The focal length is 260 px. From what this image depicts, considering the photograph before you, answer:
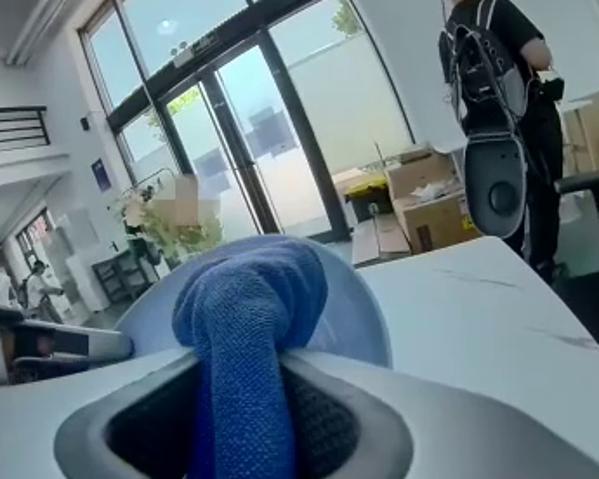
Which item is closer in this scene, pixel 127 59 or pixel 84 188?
pixel 127 59

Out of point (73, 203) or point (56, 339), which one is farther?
point (73, 203)

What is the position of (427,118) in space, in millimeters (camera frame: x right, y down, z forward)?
(1128, -987, 2076)

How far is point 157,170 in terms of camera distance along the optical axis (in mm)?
3069

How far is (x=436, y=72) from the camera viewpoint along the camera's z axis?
1915 millimetres

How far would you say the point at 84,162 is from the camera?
294.5cm

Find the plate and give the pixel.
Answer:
(358,314)

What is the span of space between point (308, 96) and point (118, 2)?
3.146 meters

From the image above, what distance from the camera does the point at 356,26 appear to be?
84.13 inches

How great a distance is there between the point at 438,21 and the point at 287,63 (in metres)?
1.484

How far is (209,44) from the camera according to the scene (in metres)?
2.358

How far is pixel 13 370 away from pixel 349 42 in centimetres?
300.3

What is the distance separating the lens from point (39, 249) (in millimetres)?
3591

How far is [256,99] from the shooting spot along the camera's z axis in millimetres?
2584

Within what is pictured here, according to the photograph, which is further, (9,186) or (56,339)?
(9,186)

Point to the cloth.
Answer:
[240,375]

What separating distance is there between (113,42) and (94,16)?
0.733 metres

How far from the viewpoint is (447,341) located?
31.5 cm

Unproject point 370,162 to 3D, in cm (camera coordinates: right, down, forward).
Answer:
(72.7, -75.5, 258.5)
